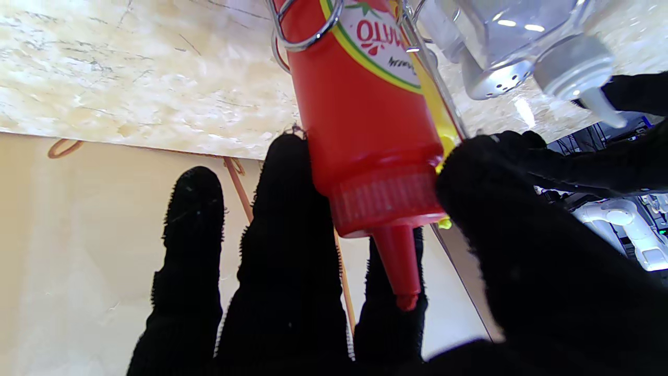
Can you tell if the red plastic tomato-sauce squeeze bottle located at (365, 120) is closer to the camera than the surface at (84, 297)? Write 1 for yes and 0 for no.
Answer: 1
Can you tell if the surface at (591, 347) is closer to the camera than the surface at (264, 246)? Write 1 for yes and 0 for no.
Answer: 1
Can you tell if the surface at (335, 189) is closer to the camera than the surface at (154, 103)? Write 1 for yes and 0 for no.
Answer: 1
